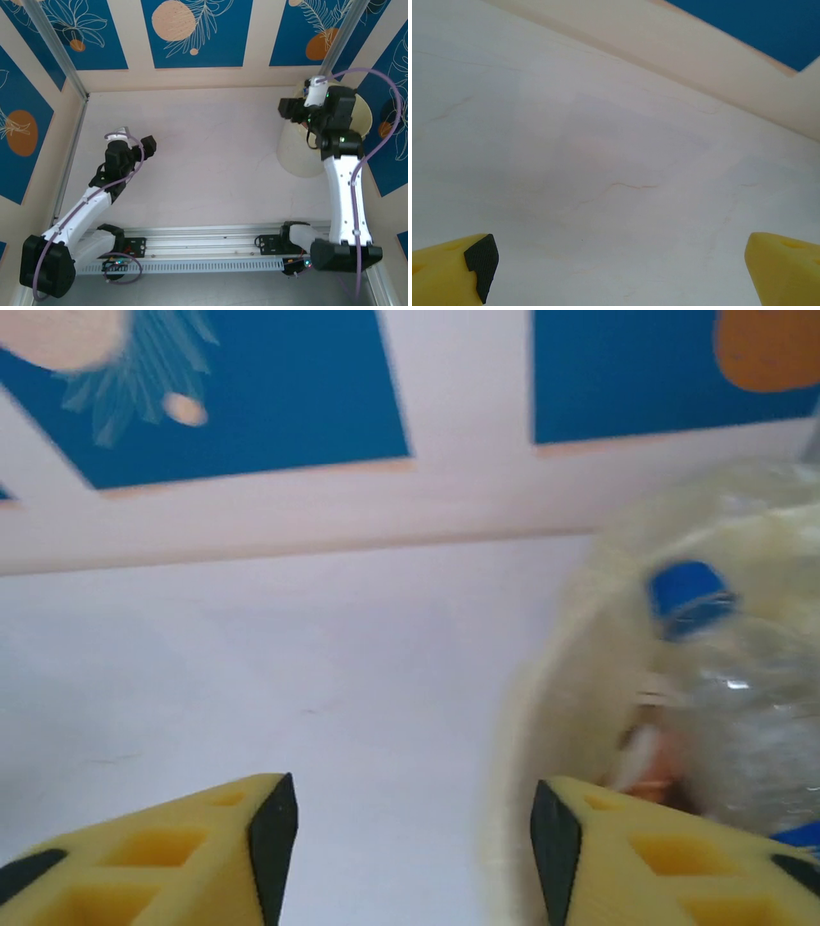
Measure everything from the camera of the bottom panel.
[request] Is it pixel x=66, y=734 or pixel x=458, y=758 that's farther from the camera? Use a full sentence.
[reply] Comparing how far pixel x=66, y=734 and pixel x=458, y=758 are from the camera, the farther is pixel x=66, y=734.
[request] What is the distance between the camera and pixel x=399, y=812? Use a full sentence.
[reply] Along the camera's viewing axis, pixel x=399, y=812 is 45.0cm out.
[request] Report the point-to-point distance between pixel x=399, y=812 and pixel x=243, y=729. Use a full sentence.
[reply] The segment joining pixel x=399, y=812 and pixel x=243, y=729 has a length of 19.3cm.
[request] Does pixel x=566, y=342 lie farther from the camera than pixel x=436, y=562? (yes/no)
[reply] no
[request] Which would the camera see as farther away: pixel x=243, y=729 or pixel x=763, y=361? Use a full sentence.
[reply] Checking pixel x=243, y=729 against pixel x=763, y=361, the farther from the camera turns out to be pixel x=243, y=729.
